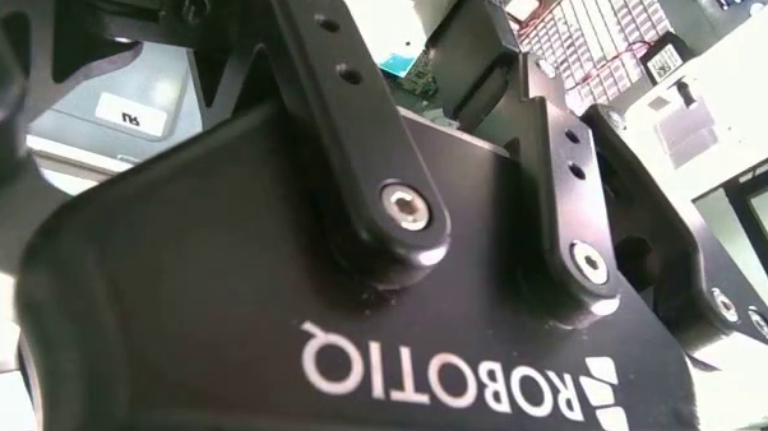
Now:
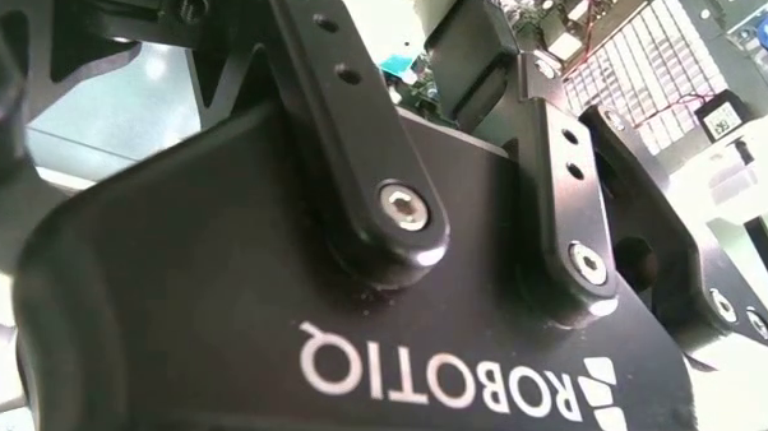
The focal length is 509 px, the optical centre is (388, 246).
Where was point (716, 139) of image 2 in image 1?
[658, 82]
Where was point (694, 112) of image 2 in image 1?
[640, 59]
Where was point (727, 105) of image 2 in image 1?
[670, 47]
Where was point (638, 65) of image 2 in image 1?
[591, 19]
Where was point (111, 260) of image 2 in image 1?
on the gripper
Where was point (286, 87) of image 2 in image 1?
on the gripper
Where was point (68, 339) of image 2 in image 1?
on the gripper
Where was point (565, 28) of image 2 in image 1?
out of view
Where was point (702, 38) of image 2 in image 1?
out of view
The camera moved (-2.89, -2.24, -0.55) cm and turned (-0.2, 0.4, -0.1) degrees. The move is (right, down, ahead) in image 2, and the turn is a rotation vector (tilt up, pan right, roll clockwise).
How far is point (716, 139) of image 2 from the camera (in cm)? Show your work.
Same point in image 1: (658, 82)
Lens distortion: small
Without the rotation = (658, 82) rotated by (0.2, -0.4, 0.1) degrees = (654, 81)
Disparity in x = 654 − 716 = -62 px
Pixels from centre = 654 − 388 = 266 px
Depth = (focal length × move right − pixels from centre × move ahead) / disparity = (509 × (-2.89) − 266 × (-0.55)) / (-62) = (-1471.01 − (-146.3)) / (-62) = -1324.71 / (-62) = 21.4 cm
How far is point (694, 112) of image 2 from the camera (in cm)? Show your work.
Same point in image 1: (640, 59)
Lens distortion: small
Without the rotation = (640, 59) rotated by (0.2, -0.4, 0.1) degrees = (636, 58)
Disparity in x = 636 − 694 = -58 px
Pixels from centre = 636 − 388 = 248 px
Depth = (focal length × move right − pixels from centre × move ahead) / disparity = (509 × (-2.89) − 248 × (-0.55)) / (-58) = (-1471.01 − (-136.4)) / (-58) = -1334.61 / (-58) = 23.0 cm
